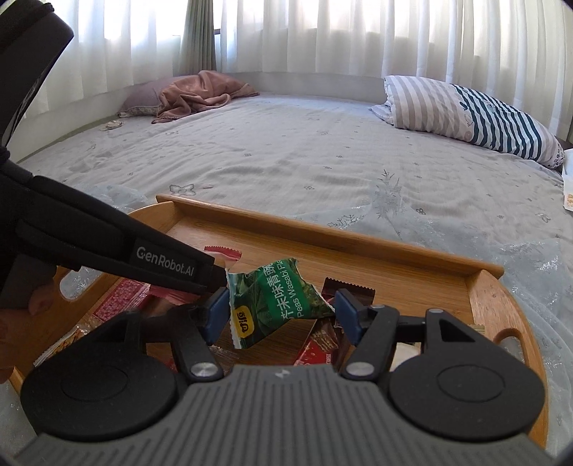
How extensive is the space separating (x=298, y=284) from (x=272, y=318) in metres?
0.023

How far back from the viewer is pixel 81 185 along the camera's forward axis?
374 millimetres

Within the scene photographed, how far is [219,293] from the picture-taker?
12.1 centimetres

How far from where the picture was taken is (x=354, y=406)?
0.044m

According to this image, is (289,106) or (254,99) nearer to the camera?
(289,106)

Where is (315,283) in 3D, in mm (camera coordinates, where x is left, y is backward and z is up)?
(-25, -207, -43)

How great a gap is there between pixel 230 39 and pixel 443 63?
120.1cm

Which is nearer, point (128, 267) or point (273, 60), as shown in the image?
point (128, 267)

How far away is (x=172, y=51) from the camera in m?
1.123

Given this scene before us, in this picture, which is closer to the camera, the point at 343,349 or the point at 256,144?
the point at 343,349

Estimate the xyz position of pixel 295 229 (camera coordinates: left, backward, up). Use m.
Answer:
(-0.011, -0.244, 0.000)

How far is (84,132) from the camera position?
2.684 feet

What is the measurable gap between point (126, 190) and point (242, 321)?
1.018ft

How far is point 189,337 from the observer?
0.235 feet

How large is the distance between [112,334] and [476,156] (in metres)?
0.884

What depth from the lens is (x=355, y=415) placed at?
1.61 inches

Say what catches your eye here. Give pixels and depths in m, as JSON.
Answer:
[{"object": "green pea packet", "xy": [278, 298], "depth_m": 0.140}, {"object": "wooden tray", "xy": [376, 247], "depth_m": 0.226}]

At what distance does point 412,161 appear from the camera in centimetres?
51.5
